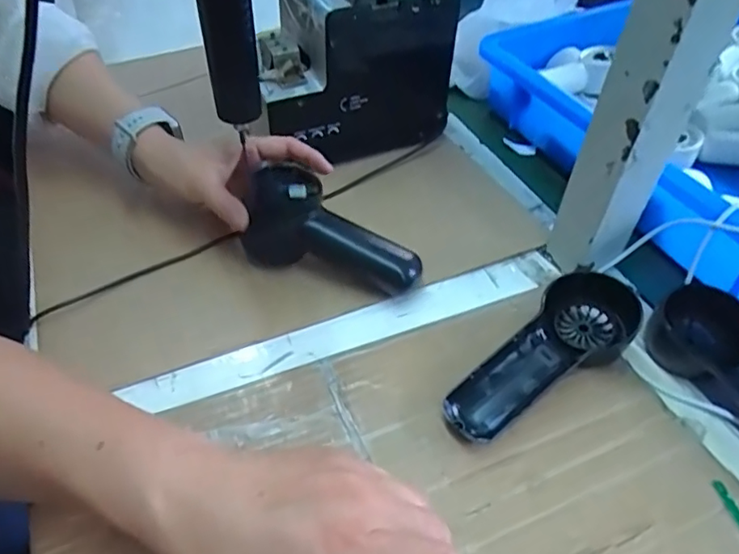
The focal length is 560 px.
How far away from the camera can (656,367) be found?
0.40 meters

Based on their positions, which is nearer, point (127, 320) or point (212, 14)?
point (212, 14)

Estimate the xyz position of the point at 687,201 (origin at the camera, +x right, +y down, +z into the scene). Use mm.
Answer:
(261, -62, 481)

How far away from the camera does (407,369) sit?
382mm

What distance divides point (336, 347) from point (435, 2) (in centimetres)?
31.1

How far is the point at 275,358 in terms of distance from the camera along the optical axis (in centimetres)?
39.1

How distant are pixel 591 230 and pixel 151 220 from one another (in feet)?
1.20

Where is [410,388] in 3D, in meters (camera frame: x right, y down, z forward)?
(0.027, 0.074, 0.371)

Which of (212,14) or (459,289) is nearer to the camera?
(212,14)

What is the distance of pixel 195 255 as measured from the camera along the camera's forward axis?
46.3 centimetres

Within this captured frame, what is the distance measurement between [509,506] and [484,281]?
18.0 cm

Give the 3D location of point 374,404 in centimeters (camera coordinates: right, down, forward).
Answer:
(0.3, 8.4, 36.4)

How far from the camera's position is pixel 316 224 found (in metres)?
0.42

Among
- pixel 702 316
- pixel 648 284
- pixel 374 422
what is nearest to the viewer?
pixel 374 422

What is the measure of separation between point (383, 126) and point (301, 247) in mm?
180

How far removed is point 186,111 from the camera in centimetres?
69.8

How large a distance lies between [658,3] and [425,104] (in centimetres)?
25.8

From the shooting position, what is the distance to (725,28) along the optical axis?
0.33m

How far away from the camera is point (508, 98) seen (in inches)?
24.19

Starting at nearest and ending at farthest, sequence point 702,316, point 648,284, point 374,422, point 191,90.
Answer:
point 374,422 → point 702,316 → point 648,284 → point 191,90

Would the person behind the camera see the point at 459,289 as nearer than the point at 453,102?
Yes

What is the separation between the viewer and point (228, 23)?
1.224 ft

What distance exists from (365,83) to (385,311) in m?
0.22
